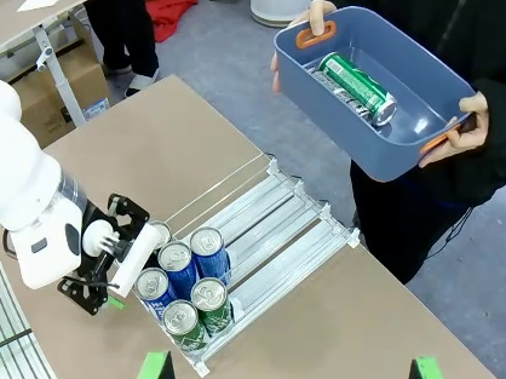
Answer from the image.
Is the green can @ (210, 294)'s width under 2.7 cm? Format: JSON -> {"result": false}
Between the blue bin @ (427, 88) and the green can @ (210, 294), what's the distance in cm? Format: JSON -> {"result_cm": 46.6}
Guess how far the blue bin @ (427, 88) is from the lens. Report lengths in cm. Format: JSON -> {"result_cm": 64.0}
